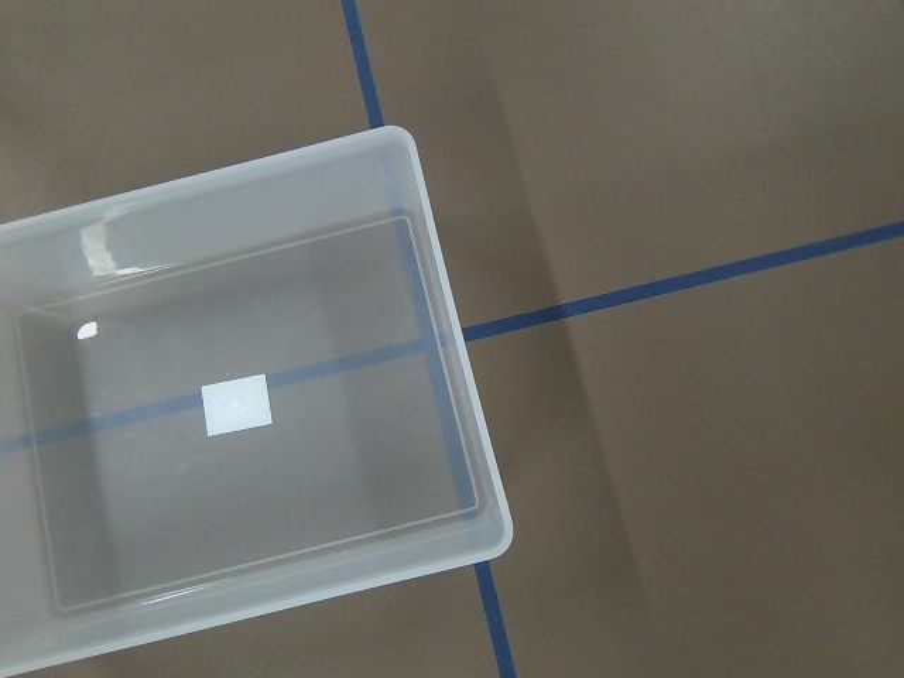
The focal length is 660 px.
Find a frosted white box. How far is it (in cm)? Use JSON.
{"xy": [287, 271], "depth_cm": 46.6}
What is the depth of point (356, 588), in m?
0.333
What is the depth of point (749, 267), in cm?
45.2
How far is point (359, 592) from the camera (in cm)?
43.1
